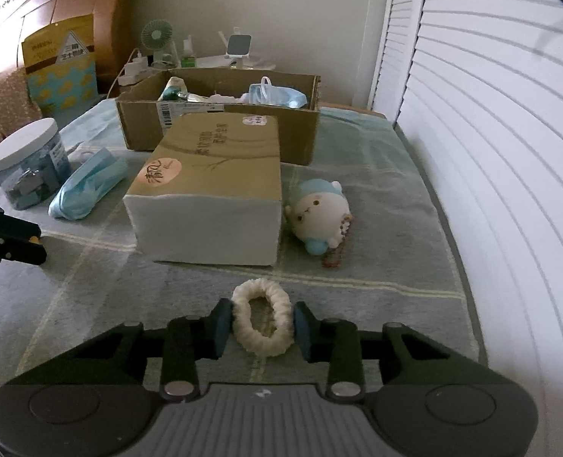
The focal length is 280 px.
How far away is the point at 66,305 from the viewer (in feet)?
0.497

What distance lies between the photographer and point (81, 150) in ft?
1.013

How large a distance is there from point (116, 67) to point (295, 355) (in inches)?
39.52

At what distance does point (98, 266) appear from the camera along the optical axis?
0.180 meters

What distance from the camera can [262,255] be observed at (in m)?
0.182

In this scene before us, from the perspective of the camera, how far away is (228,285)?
0.180 m

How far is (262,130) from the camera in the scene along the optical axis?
0.217m

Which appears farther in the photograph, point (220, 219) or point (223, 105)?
point (223, 105)

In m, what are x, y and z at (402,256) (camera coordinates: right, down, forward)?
(0.096, 0.021, 0.210)

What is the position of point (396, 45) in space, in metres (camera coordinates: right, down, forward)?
(0.310, -0.483, 0.584)

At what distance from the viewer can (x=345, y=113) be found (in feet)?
1.394

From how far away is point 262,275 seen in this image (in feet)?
0.617

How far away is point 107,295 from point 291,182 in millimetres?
187

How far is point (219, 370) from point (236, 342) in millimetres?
19

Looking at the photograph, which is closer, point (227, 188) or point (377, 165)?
point (227, 188)

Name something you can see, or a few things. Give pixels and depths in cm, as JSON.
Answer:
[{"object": "grey blanket", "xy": [368, 285], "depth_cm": 18.8}, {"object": "gold tissue pack", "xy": [212, 194], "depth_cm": 15.3}, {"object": "cardboard box", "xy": [220, 130], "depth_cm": 21.2}]

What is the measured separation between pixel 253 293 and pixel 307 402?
0.106 m

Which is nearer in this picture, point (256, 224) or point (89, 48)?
point (256, 224)
